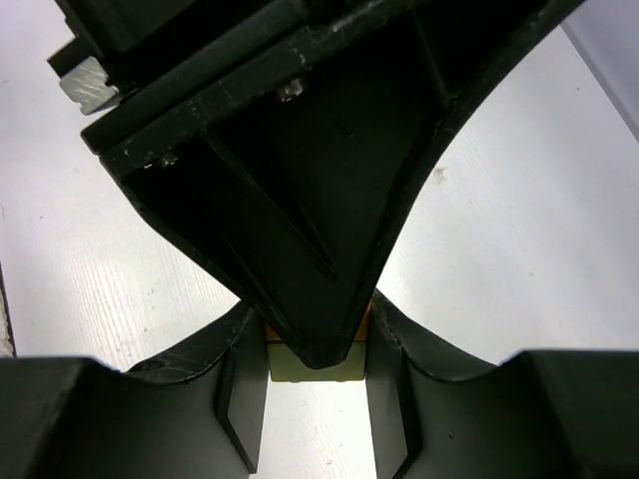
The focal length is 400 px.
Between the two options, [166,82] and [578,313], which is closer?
[166,82]

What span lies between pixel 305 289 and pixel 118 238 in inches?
12.98

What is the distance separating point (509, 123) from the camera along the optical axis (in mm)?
456

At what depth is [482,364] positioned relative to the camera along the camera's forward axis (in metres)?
0.072

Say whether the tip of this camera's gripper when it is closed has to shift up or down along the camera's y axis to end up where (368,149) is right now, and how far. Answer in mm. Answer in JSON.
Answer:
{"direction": "up", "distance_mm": 39}

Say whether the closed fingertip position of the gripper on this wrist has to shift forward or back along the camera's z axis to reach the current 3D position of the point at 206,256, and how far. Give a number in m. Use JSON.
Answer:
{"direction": "back", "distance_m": 0.057}

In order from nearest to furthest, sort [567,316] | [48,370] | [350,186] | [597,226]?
[48,370], [350,186], [567,316], [597,226]

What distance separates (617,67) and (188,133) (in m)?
0.626

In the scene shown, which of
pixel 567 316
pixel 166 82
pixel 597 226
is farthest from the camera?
pixel 597 226

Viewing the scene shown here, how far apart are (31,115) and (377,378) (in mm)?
466

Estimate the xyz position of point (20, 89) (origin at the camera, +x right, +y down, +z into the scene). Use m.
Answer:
(-0.314, -0.158, 0.413)

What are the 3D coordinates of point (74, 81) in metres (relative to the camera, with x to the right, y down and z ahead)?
(-0.042, -0.027, 0.068)

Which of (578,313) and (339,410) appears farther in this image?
(578,313)

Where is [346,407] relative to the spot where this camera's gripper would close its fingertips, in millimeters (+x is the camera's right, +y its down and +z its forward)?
(27, 129, 198)

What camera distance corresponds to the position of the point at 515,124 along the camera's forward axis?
456 millimetres

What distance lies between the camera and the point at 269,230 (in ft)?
0.306

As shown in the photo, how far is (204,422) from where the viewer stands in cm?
6.1

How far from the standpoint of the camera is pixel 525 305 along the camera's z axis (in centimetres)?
39.1

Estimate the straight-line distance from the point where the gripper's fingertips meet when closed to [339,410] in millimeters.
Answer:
238

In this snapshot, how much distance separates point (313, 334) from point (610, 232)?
0.452 meters

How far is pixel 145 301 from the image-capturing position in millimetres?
359

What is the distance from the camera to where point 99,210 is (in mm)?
381

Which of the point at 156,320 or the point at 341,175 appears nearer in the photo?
the point at 341,175

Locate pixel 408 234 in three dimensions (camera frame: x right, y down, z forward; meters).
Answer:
(0.095, -0.004, 0.403)

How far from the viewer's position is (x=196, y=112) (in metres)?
0.067

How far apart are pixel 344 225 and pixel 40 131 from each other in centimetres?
43.8

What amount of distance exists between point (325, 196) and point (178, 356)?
4.6 centimetres
